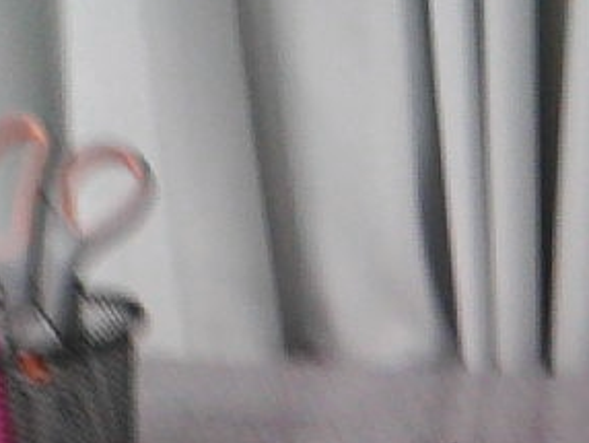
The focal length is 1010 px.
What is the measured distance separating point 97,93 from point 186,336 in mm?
160

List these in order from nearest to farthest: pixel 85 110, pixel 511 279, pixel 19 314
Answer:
pixel 19 314, pixel 511 279, pixel 85 110

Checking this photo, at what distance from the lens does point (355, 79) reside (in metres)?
0.640

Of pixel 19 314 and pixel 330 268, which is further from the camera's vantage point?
pixel 330 268

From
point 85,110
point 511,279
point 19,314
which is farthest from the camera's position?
point 85,110

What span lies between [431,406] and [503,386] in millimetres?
57

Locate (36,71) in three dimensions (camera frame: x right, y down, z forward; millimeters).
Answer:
(-162, -95, 676)

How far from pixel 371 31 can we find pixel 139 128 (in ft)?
0.503

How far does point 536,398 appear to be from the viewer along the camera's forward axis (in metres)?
0.561

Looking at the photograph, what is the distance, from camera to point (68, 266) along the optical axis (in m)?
0.434

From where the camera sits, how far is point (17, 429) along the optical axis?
1.297 feet

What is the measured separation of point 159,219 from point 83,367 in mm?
250

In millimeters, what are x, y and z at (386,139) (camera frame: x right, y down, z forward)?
(58, -52, 640)

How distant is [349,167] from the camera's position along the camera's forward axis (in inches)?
25.70

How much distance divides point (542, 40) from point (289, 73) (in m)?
0.162

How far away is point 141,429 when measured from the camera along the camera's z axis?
1.767 feet

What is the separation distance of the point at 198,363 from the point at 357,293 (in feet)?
0.374

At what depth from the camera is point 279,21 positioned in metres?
0.649

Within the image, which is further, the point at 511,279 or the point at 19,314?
the point at 511,279

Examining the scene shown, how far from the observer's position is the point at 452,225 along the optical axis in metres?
0.614

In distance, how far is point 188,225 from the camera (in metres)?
0.637

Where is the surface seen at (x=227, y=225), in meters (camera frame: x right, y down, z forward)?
(-0.041, 0.003, 0.639)
